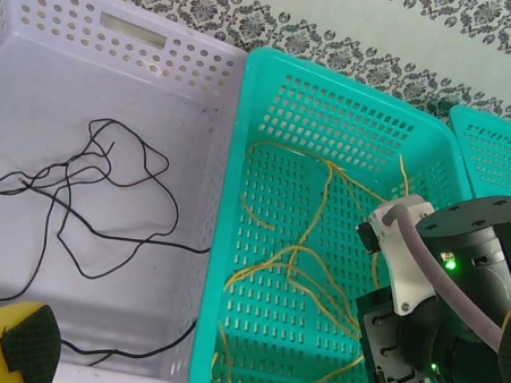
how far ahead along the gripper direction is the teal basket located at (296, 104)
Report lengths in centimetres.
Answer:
40.5
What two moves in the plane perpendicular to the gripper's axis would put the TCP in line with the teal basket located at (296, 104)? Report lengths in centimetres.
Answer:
2.0 to the right, then 8.5 down
